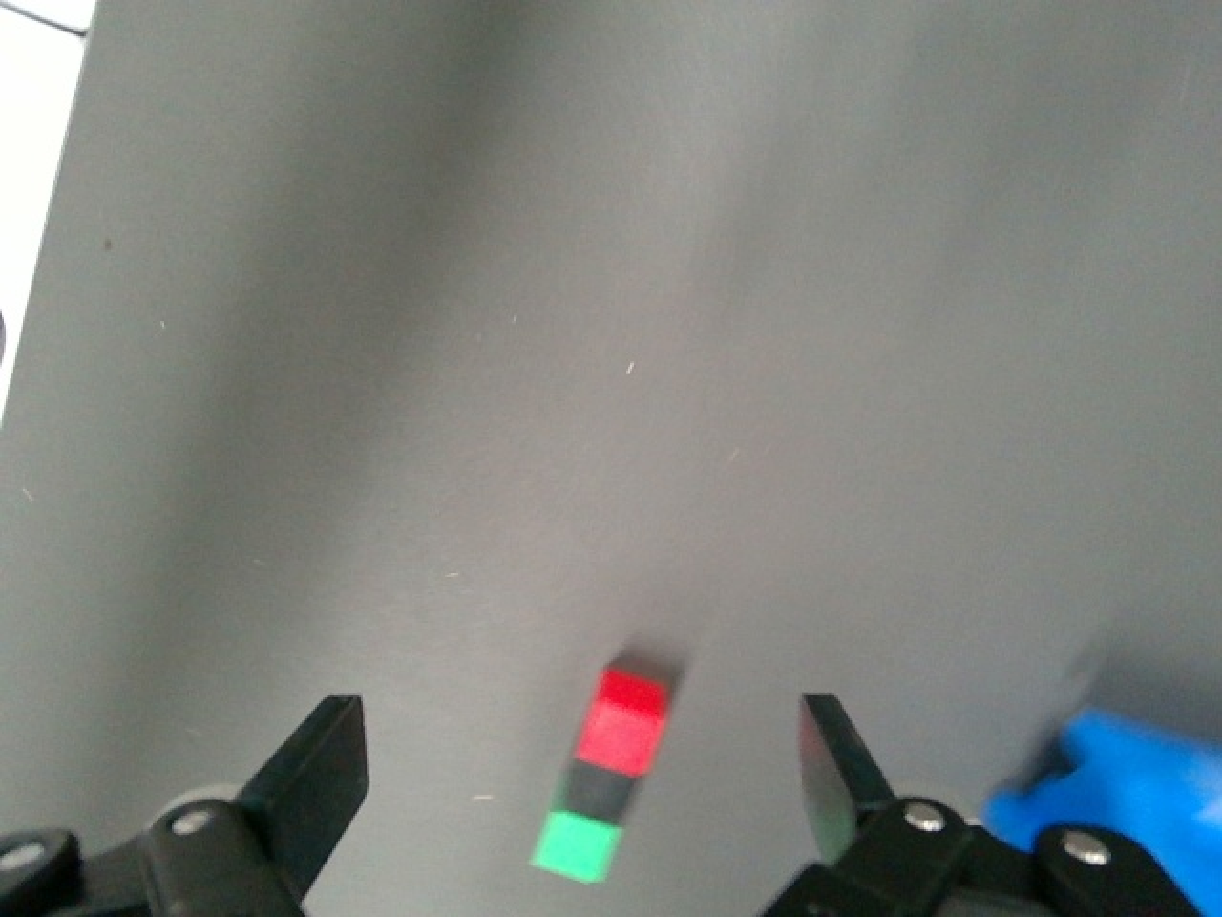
**For the log: distance between the green cube at x=579, y=845 and the red cube at x=625, y=721? (in mm)**
90 millimeters.

**Am I right that the red cube at x=625, y=721 is wider than 20 millimeters? (yes/no)**
Yes.

**The green cube at x=579, y=845 — how wide is it in reality? (in mm)**
43 millimeters.

**Can you tell how far the red cube at x=625, y=721 is from the camera? (in mm)**
377 millimeters.

